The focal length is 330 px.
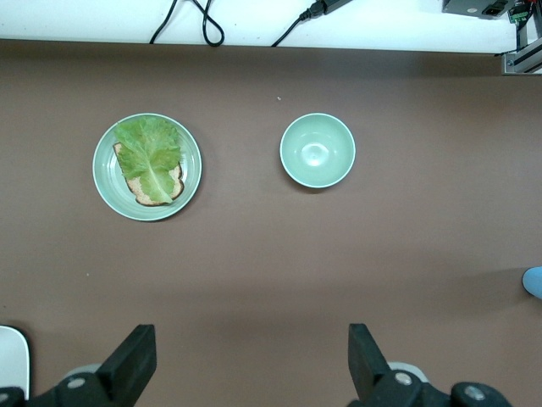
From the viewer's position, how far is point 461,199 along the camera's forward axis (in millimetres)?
649

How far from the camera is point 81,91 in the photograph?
2.061ft

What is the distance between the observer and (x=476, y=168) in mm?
652

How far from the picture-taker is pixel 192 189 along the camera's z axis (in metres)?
0.612

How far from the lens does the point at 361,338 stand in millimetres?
132

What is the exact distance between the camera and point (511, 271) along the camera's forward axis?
25.49 inches

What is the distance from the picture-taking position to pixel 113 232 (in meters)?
0.621

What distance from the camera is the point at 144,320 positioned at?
2.028ft

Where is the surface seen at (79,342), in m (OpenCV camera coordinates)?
(-0.366, 0.254, 0.612)

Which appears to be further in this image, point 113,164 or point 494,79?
point 494,79

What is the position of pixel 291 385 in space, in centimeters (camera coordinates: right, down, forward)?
(3.5, 34.1, 62.4)

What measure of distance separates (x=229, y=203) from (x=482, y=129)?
20.72 inches

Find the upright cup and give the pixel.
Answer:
(533, 281)

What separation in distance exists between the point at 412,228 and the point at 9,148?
78.9cm

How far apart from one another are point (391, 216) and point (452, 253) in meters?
0.142

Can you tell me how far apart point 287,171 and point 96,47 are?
44.7 centimetres
